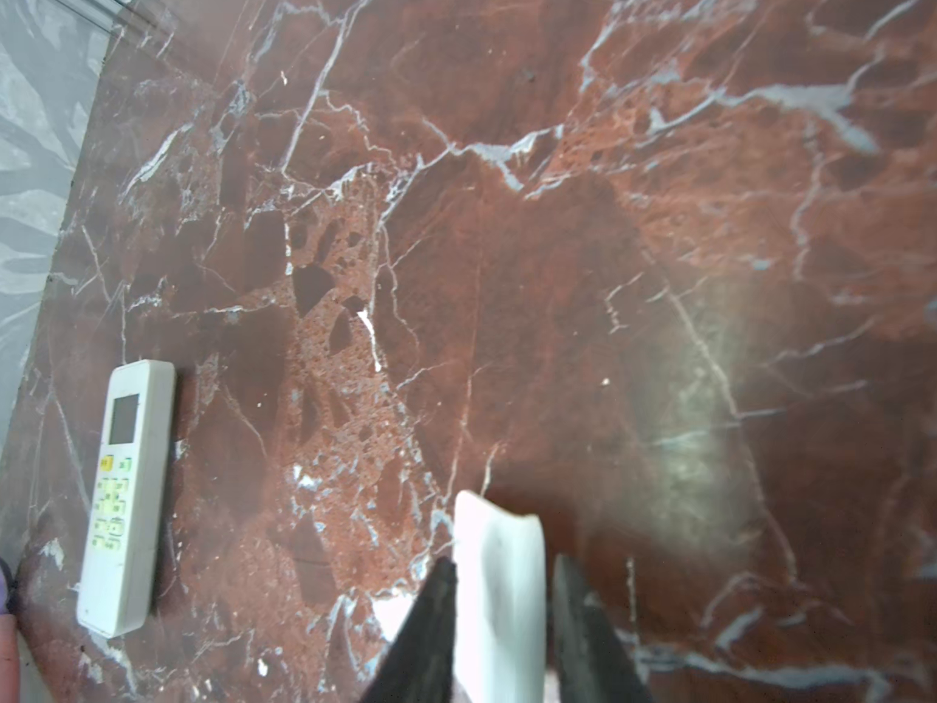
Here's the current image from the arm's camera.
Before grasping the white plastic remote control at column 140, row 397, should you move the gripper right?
Nope
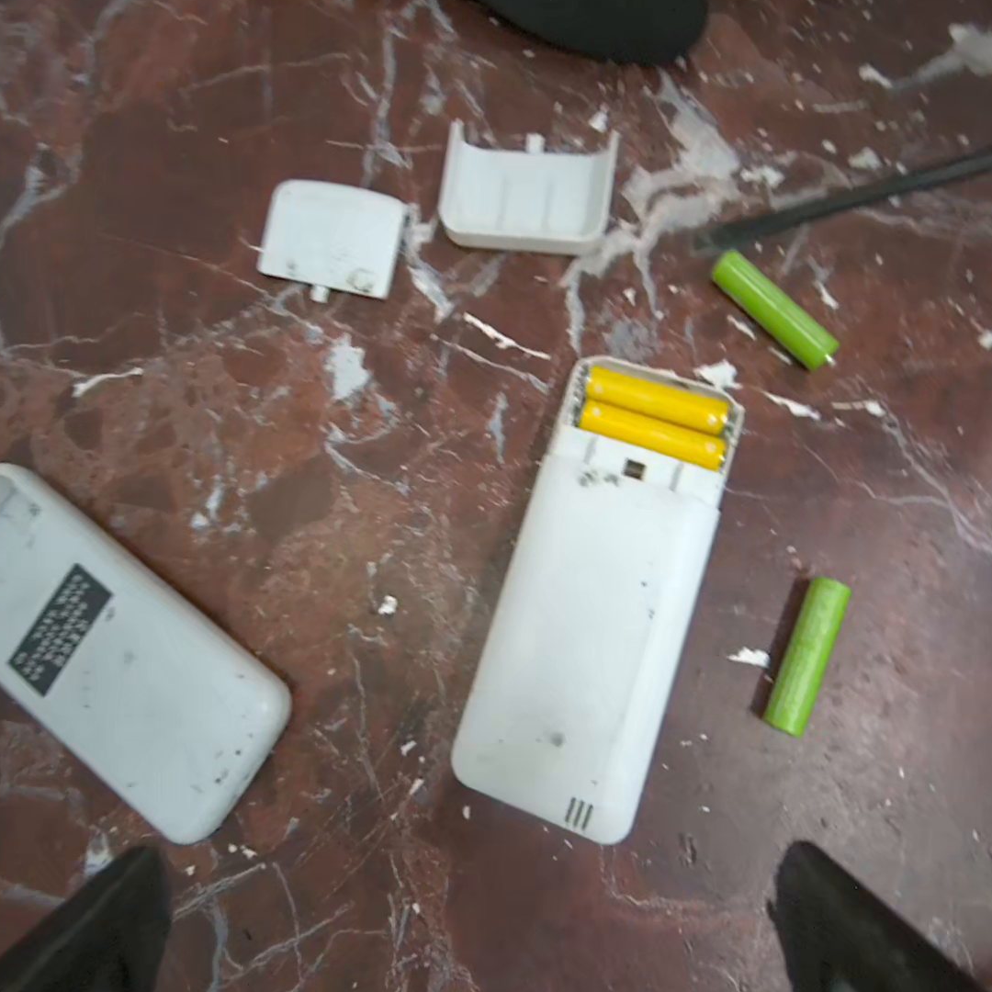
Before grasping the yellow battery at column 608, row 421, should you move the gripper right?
Yep
